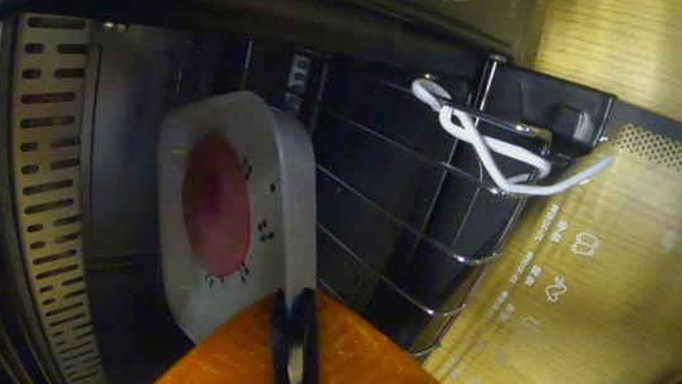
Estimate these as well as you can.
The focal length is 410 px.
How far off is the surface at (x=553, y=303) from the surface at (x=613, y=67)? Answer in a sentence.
The direct distance between the surface at (x=613, y=67) and the surface at (x=553, y=303) works out to 10.3cm.
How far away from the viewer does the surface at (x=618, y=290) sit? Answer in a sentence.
The camera sees the surface at (x=618, y=290) at a depth of 11.5cm.
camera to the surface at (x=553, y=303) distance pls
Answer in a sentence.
From where the picture was taken, the surface at (x=553, y=303) is about 13.6cm away.
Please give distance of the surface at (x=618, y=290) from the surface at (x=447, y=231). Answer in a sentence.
A string stretched from the surface at (x=618, y=290) to the surface at (x=447, y=231) would measure 7.3cm.
